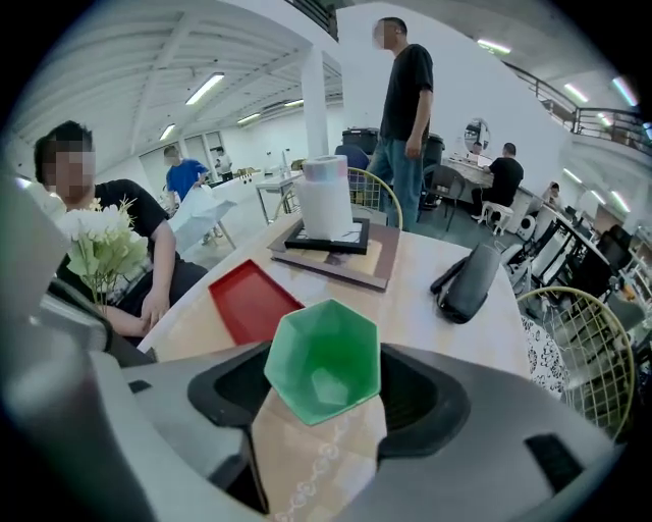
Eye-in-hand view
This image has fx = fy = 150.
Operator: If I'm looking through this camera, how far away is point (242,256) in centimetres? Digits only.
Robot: 33.5
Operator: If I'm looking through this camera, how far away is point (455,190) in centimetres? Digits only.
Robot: 139.5
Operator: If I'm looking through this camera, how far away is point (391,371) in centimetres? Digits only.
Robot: 7.7
